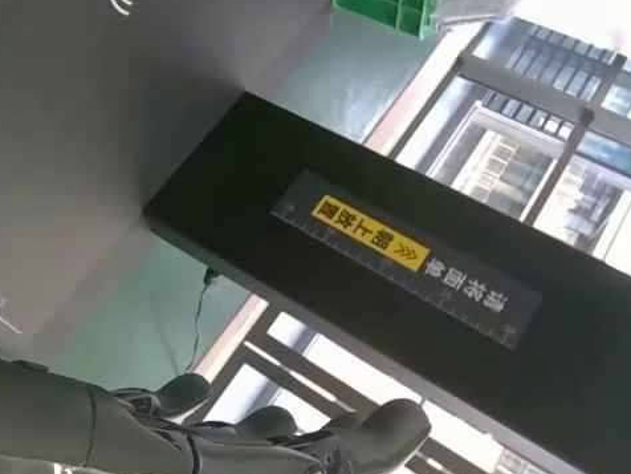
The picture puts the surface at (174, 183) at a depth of 16.9 inches.
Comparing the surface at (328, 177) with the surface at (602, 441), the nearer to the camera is the surface at (602, 441).
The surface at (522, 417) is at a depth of 13.6 inches.
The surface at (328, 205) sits 16.5 inches from the camera.
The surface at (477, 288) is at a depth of 15.2 inches.
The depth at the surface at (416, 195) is 16.5 inches.
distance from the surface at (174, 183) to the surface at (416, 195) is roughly 7.1 inches
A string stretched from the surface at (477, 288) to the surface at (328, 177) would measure 5.2 inches.
